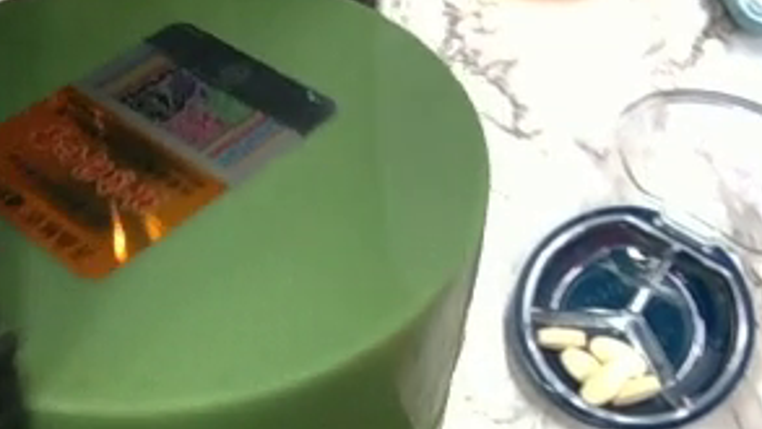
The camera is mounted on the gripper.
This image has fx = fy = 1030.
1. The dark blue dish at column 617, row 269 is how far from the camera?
approx. 33.4 cm
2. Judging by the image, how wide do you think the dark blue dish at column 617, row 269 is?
approx. 7.4 cm
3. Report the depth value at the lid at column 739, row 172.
approx. 34.8 cm
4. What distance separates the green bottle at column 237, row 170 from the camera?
approx. 7.4 cm
